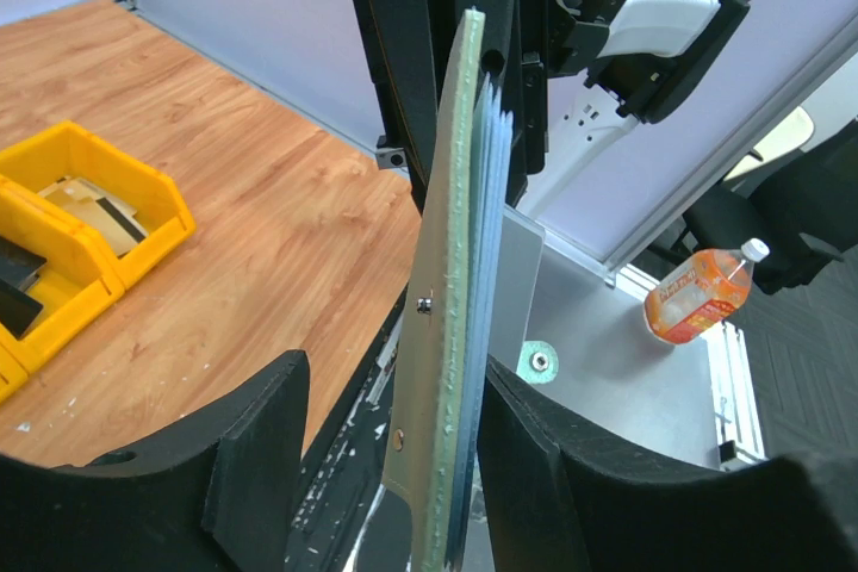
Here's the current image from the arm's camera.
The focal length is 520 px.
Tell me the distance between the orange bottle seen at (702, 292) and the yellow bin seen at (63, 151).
About 888 mm, straight-line.
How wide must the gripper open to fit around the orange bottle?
99 mm or so.
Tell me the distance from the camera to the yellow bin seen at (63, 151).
590 mm.
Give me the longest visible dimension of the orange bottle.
I'd say 205 mm.
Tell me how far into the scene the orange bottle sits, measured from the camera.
It's about 774 mm away.
